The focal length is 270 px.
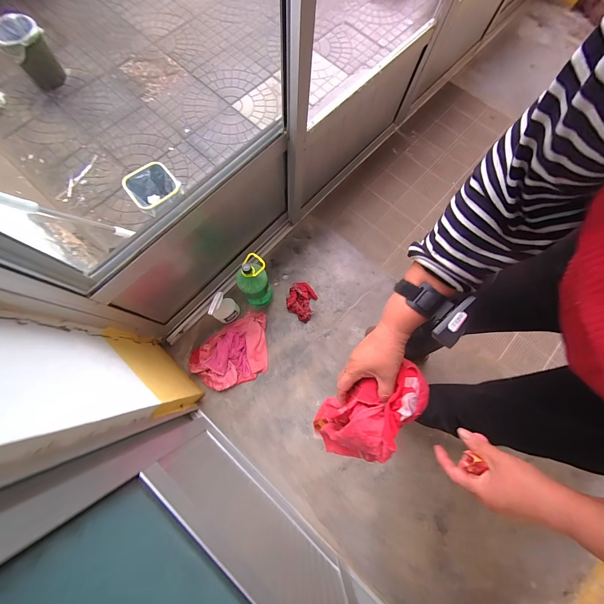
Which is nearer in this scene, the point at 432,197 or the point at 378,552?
the point at 378,552

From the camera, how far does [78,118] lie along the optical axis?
6.710ft

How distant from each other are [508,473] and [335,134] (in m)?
1.104

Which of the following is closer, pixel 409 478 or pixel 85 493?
pixel 85 493

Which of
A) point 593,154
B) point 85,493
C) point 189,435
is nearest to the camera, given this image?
point 593,154

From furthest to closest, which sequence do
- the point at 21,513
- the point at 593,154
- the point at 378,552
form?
1. the point at 378,552
2. the point at 21,513
3. the point at 593,154

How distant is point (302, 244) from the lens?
1.315m

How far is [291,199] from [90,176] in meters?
1.639

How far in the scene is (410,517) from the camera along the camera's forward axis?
0.970 m

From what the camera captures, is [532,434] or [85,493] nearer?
[85,493]

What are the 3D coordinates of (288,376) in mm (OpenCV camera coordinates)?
(-52, 299, 1079)

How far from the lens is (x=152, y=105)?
83.72 inches

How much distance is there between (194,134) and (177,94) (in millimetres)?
469

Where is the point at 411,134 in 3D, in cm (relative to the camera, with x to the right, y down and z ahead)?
(62.9, -96.3, 155.8)

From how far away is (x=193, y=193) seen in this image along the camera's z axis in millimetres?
742

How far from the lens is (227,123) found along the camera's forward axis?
6.833 ft

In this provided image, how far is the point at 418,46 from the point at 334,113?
1.623ft

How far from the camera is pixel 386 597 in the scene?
0.921 metres

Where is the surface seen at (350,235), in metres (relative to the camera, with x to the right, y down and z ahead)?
(0.237, -0.324, 1.317)

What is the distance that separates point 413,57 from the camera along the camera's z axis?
1.063 m

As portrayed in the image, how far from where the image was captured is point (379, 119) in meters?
1.256

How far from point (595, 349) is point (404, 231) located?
46.71 inches

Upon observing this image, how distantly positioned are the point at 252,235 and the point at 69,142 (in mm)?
1861
